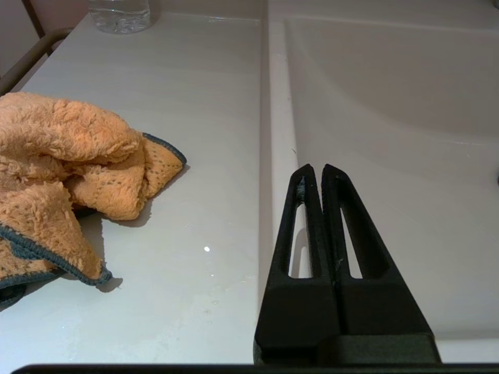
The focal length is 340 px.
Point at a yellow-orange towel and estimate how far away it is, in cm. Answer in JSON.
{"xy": [54, 177], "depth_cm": 20.1}
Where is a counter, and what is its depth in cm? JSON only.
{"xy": [179, 130], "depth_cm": 29.8}
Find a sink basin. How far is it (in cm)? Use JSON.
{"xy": [423, 135], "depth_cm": 40.7}
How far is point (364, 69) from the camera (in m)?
0.373
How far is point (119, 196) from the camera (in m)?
0.212
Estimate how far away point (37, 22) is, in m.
0.465
